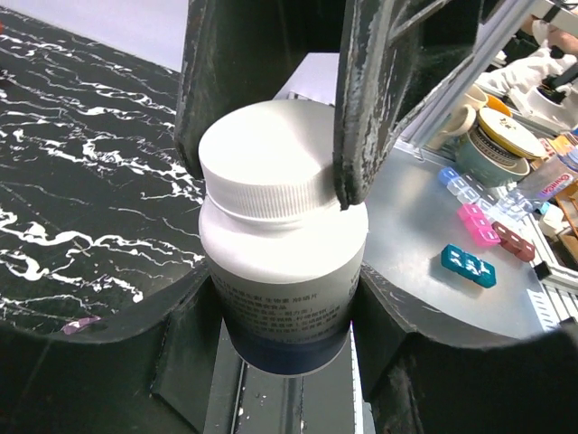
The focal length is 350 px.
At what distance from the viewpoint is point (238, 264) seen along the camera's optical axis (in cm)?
9.4

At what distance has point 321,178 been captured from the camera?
0.272ft

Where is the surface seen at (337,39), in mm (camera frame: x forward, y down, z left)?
(138, -71, -18)

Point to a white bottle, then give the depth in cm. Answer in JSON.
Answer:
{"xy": [282, 271], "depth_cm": 9.2}

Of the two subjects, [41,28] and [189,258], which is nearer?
[189,258]

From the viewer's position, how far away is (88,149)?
451mm

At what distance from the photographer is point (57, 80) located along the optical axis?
0.51m

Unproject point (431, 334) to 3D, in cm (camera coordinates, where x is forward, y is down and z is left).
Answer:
(7.1, 2.3, -2.9)

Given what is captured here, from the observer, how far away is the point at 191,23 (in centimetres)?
9.0

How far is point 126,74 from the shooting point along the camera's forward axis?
577mm

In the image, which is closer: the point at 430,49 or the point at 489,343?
the point at 489,343

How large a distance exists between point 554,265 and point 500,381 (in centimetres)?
74.5

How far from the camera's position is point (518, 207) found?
0.69 meters

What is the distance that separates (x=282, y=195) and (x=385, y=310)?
41 millimetres

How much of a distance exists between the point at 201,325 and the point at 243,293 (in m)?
0.02

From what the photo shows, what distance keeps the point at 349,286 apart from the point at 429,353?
46 millimetres

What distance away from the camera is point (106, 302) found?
0.34m

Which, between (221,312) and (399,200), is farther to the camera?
(399,200)
